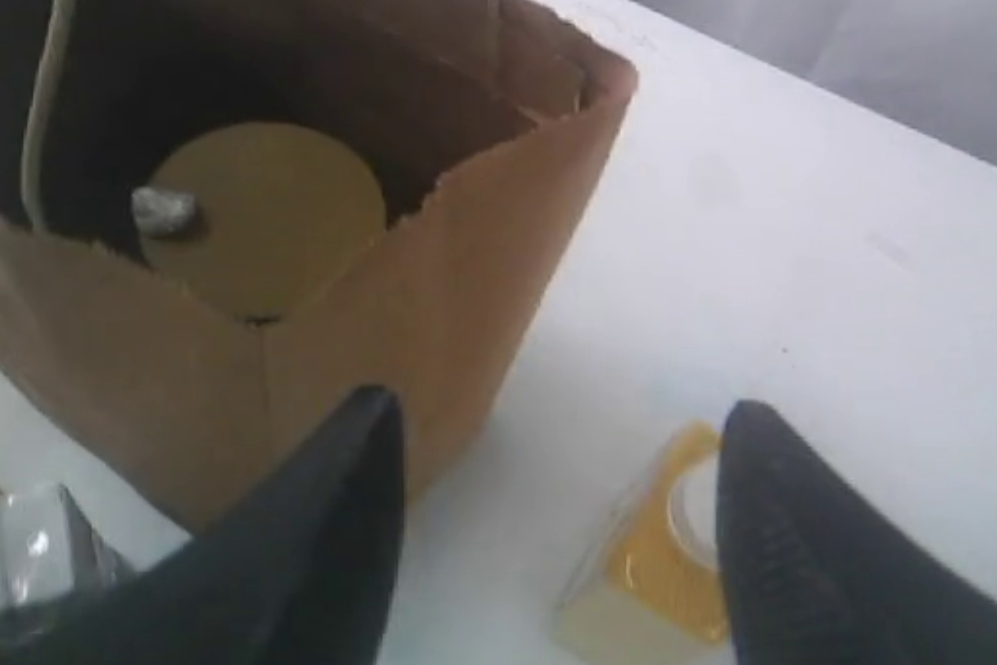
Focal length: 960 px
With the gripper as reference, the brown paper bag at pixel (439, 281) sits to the left.
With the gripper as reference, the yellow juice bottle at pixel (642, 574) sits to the right.
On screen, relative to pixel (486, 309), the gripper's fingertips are lower.
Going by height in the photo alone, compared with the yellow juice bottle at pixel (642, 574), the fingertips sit higher.
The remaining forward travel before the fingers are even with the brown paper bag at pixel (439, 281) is 16.6 centimeters.
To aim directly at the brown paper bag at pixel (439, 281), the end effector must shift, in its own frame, down.
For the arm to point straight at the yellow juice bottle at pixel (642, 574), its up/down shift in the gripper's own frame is 18.3 centimeters down.
